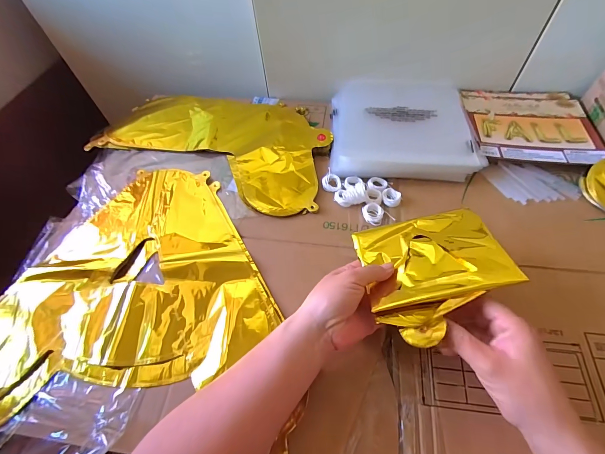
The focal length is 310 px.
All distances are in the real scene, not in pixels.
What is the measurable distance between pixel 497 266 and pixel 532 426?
5.06 inches

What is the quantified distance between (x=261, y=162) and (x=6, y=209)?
2.193ft

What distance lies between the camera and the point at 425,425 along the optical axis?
31.4cm

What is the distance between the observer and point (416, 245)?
348 millimetres

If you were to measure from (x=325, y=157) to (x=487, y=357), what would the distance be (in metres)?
0.354

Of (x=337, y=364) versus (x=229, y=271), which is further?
(x=229, y=271)

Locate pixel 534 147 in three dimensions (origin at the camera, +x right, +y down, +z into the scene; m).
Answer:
(0.365, -0.125, 0.475)

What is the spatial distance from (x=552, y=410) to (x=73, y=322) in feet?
1.620

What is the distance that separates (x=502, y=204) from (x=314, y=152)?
0.961 ft

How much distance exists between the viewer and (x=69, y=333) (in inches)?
14.89

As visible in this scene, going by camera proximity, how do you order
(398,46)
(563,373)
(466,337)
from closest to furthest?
(466,337), (563,373), (398,46)

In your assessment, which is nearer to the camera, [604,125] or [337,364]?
[337,364]

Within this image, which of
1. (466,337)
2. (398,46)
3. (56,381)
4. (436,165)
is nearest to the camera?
(466,337)

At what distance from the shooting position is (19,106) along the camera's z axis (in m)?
0.781

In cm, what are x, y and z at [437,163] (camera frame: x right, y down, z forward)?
(20.8, -9.8, 46.8)

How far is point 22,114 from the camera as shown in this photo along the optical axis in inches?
30.93

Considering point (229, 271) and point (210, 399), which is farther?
point (229, 271)

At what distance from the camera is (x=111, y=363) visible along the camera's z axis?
1.183ft

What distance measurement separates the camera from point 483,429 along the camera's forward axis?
1.018 ft

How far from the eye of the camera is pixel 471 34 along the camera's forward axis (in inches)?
23.14

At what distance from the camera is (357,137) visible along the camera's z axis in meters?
0.506

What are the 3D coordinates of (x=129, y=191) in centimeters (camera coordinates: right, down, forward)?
(-27.4, -5.7, 49.1)

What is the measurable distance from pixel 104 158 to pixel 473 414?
0.646m
